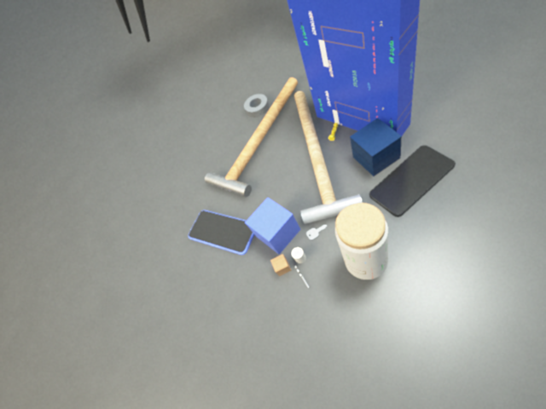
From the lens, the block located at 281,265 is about 557 mm away.
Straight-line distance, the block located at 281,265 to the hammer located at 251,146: 293 mm.
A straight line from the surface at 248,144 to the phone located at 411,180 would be 349 mm long.
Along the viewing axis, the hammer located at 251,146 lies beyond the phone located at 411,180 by 140 mm.
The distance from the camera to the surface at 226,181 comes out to 689 mm.
